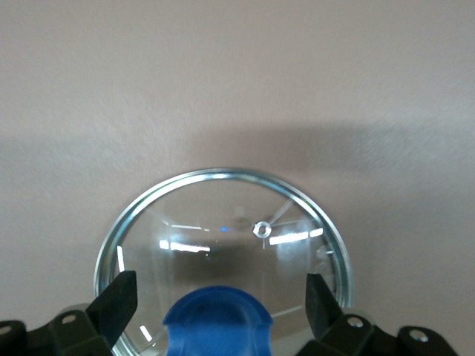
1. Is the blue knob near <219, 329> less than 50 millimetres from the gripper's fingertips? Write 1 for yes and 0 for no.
1
